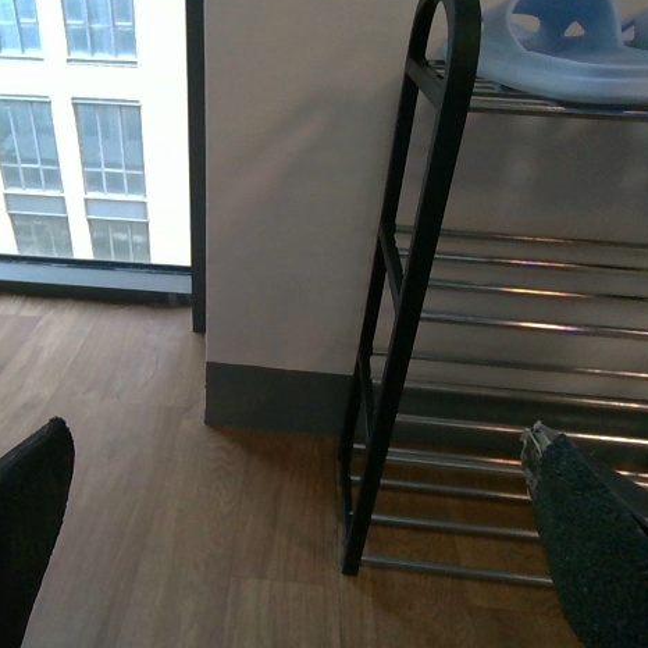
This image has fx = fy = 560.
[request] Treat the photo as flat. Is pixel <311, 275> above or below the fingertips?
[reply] above
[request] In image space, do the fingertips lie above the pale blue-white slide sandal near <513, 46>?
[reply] no
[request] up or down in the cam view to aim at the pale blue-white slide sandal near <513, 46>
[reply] up
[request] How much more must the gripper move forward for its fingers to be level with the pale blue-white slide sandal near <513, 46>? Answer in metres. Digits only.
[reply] 0.349
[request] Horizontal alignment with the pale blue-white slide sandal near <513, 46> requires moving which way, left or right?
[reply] right
